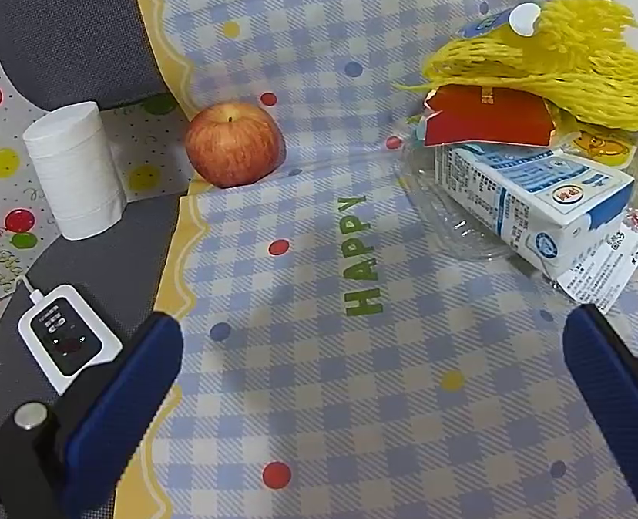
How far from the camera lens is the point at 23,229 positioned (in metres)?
0.58

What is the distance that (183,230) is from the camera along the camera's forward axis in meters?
0.39

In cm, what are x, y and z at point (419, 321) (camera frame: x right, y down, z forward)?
(5.8, 3.7, 27.2)

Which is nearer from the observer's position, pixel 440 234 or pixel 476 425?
pixel 476 425

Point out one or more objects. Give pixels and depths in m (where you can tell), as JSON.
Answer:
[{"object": "blue-white milk carton", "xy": [535, 205], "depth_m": 0.211}, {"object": "red card", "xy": [489, 120], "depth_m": 0.258}, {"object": "white roll", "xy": [75, 170], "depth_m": 0.360}, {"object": "white controller", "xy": [69, 338], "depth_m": 0.301}, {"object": "yellow foam net", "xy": [559, 66]}, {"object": "apple", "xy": [235, 145], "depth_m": 0.377}]

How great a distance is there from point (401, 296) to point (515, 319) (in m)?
0.07

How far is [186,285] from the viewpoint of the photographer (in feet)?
1.12

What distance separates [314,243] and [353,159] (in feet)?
0.33

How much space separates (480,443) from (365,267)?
0.14m

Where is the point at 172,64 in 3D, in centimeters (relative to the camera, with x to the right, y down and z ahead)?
(-13.0, -16.2, 37.0)

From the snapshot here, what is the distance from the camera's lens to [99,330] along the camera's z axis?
305 mm

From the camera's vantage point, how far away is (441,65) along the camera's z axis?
11.11 inches

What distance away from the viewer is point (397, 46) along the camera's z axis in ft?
1.20

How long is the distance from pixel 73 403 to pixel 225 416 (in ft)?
0.64

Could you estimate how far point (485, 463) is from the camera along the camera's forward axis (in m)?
0.21

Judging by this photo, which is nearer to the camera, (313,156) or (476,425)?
(476,425)

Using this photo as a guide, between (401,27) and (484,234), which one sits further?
(401,27)

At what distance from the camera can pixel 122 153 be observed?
0.58 metres
